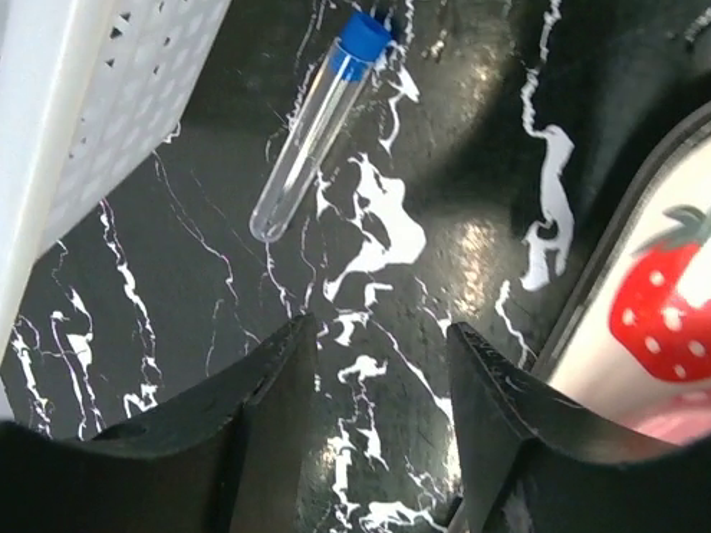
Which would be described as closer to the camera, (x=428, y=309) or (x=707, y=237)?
(x=707, y=237)

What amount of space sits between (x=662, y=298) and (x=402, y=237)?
0.081 meters

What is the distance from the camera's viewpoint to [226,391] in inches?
3.63

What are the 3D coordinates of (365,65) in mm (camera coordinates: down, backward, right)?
(-58, -162, 3)

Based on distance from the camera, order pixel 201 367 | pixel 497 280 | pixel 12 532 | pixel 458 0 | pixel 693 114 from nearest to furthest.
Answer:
pixel 12 532 < pixel 693 114 < pixel 458 0 < pixel 497 280 < pixel 201 367

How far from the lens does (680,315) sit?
0.156 metres

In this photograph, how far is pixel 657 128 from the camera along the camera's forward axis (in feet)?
0.469

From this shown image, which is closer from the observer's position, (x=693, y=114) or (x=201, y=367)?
(x=693, y=114)

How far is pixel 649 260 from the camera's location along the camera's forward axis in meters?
0.148

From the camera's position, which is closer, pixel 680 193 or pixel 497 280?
pixel 680 193

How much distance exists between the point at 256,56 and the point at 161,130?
0.040 m

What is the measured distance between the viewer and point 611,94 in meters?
0.144

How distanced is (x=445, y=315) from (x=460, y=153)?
5.8 centimetres

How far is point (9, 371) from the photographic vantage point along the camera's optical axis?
32.9 centimetres

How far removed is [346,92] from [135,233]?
122 millimetres

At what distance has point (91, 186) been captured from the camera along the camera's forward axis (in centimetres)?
15.5

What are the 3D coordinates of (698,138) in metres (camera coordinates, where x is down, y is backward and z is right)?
(-0.030, -0.125, 0.080)

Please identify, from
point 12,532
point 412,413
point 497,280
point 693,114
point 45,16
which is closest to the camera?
point 12,532

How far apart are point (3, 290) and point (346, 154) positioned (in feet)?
0.351

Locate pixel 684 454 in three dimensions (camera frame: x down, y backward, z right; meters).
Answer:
(0.013, -0.038, 0.023)

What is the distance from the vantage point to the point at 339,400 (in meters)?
0.233

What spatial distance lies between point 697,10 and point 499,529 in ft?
0.418

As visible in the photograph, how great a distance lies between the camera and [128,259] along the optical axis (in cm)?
24.8
